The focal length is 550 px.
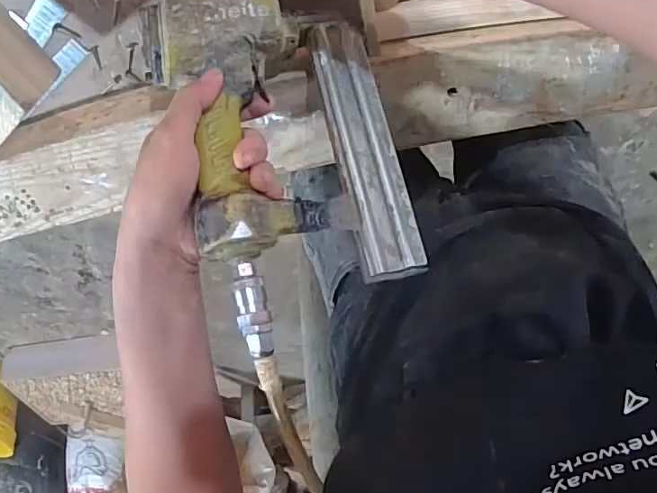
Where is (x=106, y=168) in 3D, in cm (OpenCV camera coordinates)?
(-20.0, -6.7, 46.3)

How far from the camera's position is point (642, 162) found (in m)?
1.59

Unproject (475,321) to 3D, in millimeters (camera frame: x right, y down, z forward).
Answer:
(99, 51, 363)

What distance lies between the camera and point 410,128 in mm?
460

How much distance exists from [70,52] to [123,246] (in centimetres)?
21.6

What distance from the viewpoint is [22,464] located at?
7.390 ft

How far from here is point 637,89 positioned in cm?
44.7

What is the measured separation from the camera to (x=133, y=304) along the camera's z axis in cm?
32.8

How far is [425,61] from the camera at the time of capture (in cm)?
41.5

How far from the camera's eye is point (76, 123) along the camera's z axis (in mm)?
441

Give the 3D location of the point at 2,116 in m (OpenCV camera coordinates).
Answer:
(-0.228, -0.086, 0.328)

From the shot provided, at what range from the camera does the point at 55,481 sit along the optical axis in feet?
7.63

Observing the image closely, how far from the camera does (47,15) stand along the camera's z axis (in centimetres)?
39.4
